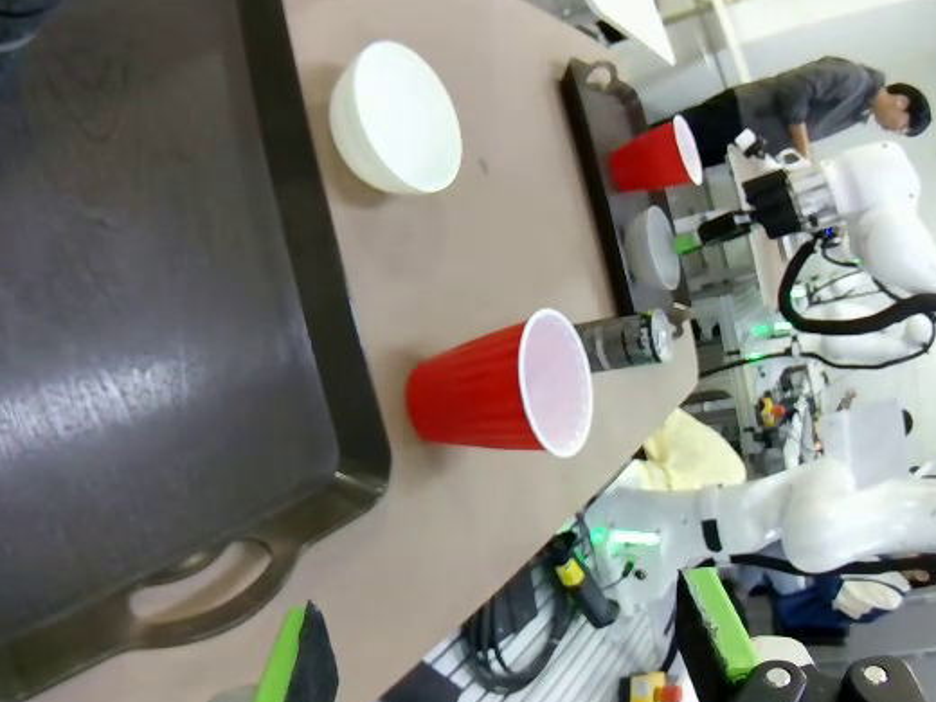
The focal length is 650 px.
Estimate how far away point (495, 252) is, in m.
0.590
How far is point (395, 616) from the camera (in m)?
0.406
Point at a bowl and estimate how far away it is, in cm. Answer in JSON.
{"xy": [396, 137], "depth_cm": 41.6}
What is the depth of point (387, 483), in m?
0.387
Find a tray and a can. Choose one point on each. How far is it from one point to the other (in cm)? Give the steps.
Tray: pixel (137, 393), depth ≈ 28.5 cm
Can: pixel (625, 341), depth ≈ 59.0 cm
Offset across the image ≈ 30.1 cm
Depth offset = 59.0 − 28.5 = 30.5 cm
Distance = √(offset across the image² + depth offset²) = √(30.1² + 30.5²) = 42.9 cm
